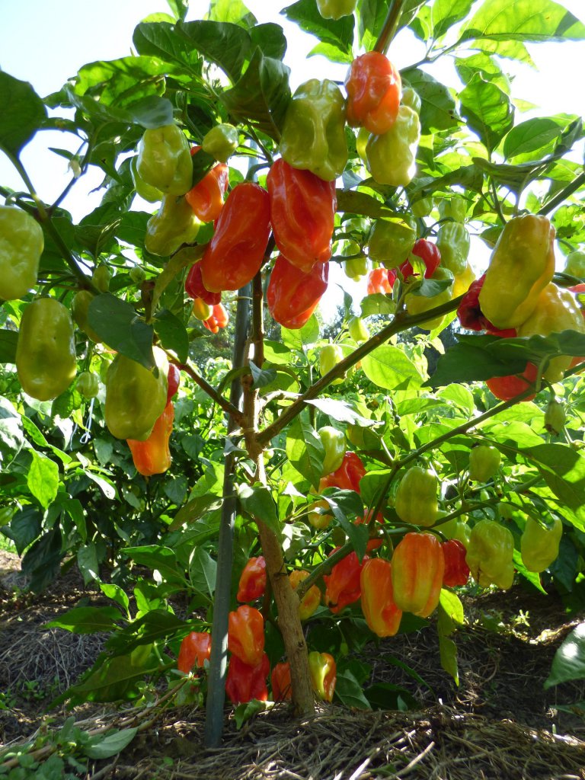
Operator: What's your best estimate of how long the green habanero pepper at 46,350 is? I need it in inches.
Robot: 2.1 inches
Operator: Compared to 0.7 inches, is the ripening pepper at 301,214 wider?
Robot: yes
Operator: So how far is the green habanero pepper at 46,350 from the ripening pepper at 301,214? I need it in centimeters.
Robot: 15.1 centimeters
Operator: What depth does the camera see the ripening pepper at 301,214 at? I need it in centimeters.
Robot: 46.4 centimeters
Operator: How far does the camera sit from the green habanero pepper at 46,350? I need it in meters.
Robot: 0.450 meters
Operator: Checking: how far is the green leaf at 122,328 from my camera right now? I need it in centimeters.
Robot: 42.9 centimeters
